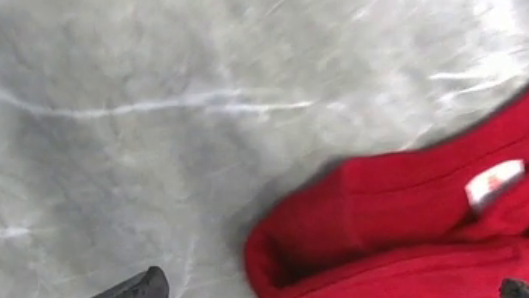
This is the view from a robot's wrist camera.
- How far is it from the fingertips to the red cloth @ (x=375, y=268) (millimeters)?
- The fingertips are 80 mm from the red cloth @ (x=375, y=268).
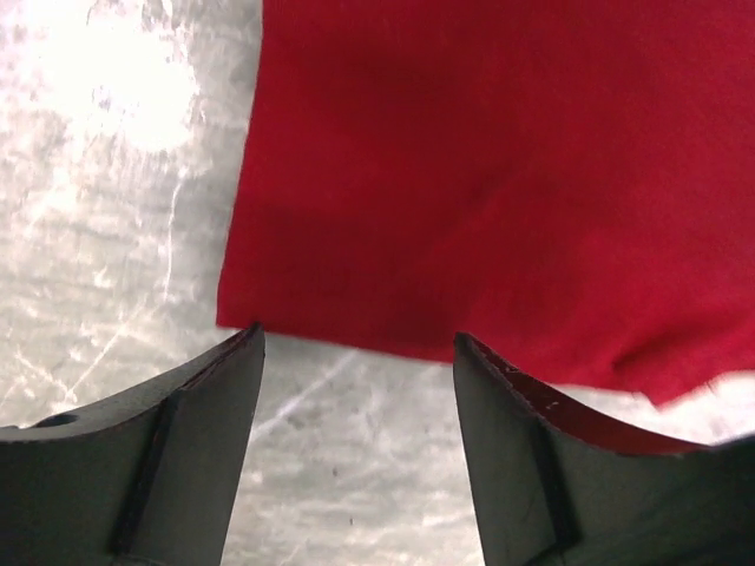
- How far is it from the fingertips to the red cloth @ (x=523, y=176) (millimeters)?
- The fingertips are 71 mm from the red cloth @ (x=523, y=176).
